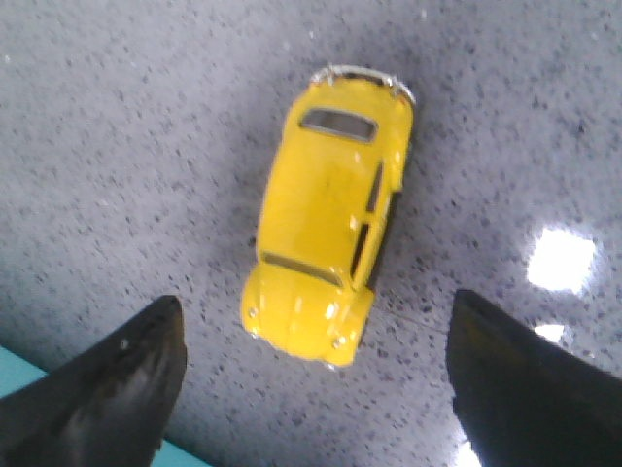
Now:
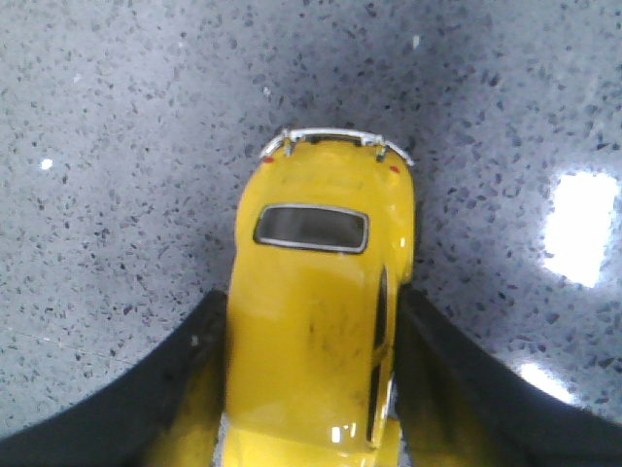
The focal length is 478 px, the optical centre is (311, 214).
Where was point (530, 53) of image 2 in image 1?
[498, 33]
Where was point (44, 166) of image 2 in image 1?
[129, 67]
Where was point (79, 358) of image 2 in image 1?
[129, 221]
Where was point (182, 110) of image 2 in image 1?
[246, 39]
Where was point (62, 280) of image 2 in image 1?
[127, 157]
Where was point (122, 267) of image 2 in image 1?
[177, 152]
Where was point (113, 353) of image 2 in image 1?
[157, 220]
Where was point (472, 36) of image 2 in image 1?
[462, 16]
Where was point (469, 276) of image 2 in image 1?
[434, 185]
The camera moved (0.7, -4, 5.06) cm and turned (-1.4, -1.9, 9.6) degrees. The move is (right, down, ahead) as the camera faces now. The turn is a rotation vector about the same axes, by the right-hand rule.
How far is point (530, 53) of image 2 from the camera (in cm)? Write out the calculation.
Match in image 1: (498, 33)
Lens distortion: small
Corrected for the turn = (498, 33) rotated by (1.4, 1.9, -9.6) degrees = (484, -14)
Parallax in y = -14 − 53 = -67 px
Pixels from centre = -14 − 214 = -228 px
Depth = (focal length × move down − pixels from centre × move ahead) ÷ parallax = (478 × (-4) − (-228) × 5.06) ÷ (-67) = (-1912 − (-1153.68)) ÷ (-67) = -758.32 ÷ (-67) = 11.3 cm
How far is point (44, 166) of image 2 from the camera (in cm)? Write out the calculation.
Match in image 1: (129, 67)
Lens distortion: small
Corrected for the turn = (129, 67) rotated by (1.4, 1.9, -9.6) degrees = (123, 87)
Parallax in x = 123 − 44 = 79 px
Pixels from centre = 123 − 311 = -188 px
Depth = (focal length × move right − pixels from centre × move ahead) ÷ parallax = (478 × 0.7 − (-188) × 5.06) ÷ 79 = (334.6 − (-951.28)) ÷ 79 = 1285.88 ÷ 79 = 16.3 cm
